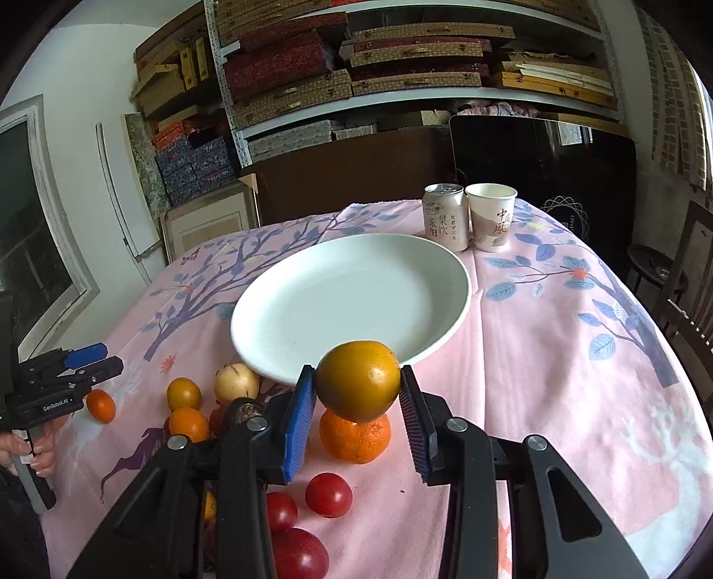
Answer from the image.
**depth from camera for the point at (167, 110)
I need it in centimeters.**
98.0

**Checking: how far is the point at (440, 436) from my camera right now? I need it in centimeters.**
7.3

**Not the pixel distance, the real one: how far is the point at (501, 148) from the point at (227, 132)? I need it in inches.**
49.3

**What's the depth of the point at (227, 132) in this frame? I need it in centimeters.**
106.3

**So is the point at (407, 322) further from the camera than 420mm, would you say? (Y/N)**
N.

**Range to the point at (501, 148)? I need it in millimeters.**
815

